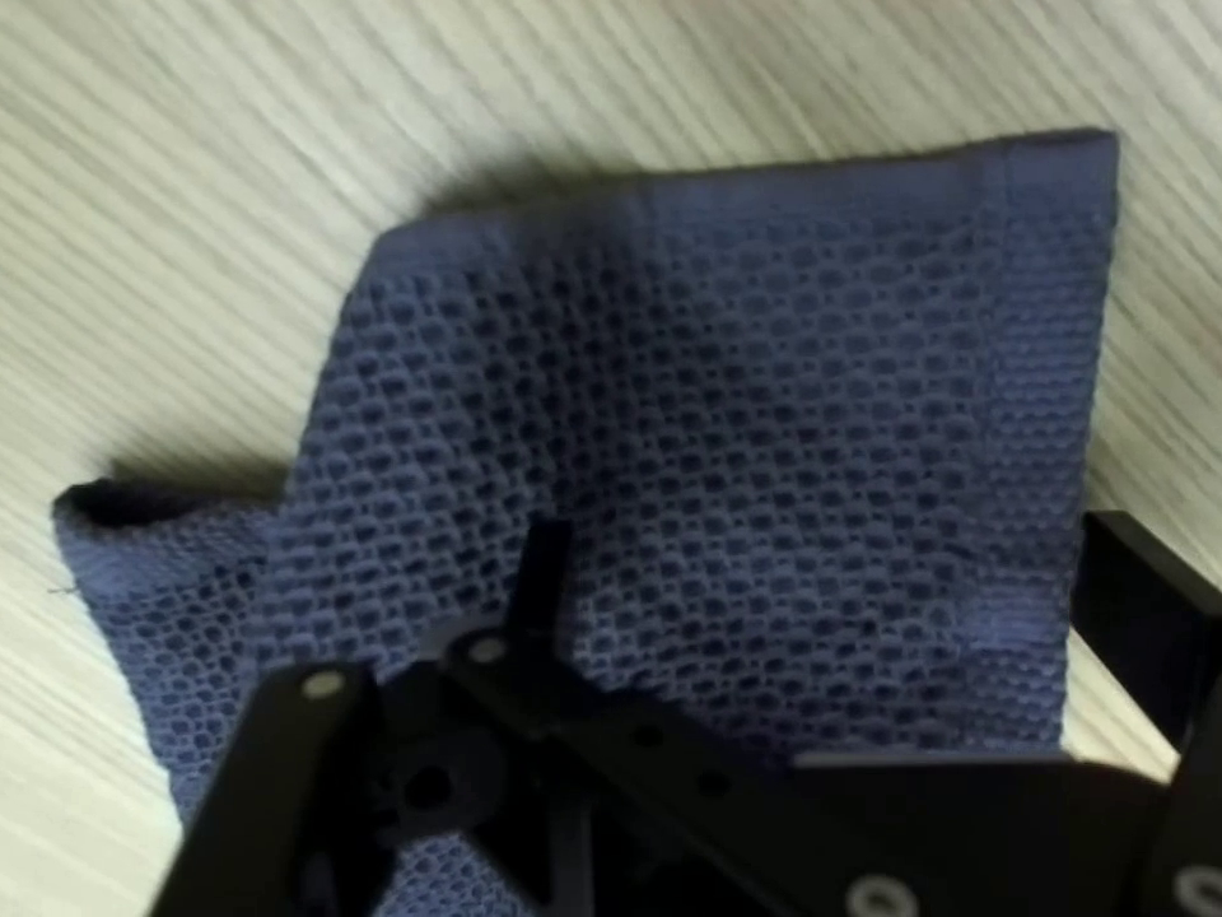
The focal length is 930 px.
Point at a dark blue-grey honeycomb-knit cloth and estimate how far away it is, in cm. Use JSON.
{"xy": [744, 383], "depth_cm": 15.9}
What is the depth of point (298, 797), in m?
0.09
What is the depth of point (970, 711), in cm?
15.9
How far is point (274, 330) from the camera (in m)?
0.17
